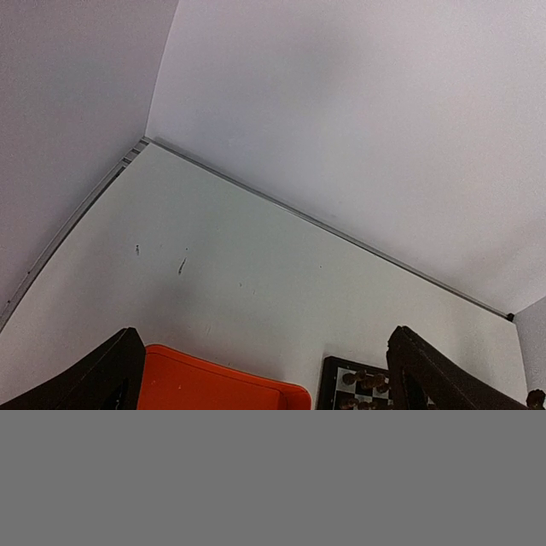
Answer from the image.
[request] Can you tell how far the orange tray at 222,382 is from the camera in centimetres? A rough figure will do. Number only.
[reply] 28
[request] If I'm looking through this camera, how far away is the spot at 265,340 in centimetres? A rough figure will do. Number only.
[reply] 34
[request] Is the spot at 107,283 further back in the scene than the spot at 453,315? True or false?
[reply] False.
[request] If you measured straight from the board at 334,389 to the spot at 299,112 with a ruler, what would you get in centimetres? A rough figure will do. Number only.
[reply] 39
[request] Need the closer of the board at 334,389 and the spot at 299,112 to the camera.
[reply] board at 334,389
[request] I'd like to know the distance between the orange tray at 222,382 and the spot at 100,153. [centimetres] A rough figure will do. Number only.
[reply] 34
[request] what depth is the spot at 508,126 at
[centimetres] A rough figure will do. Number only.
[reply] 34
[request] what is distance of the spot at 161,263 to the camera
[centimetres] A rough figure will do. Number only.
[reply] 35
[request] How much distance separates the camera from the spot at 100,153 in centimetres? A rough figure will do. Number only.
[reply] 37
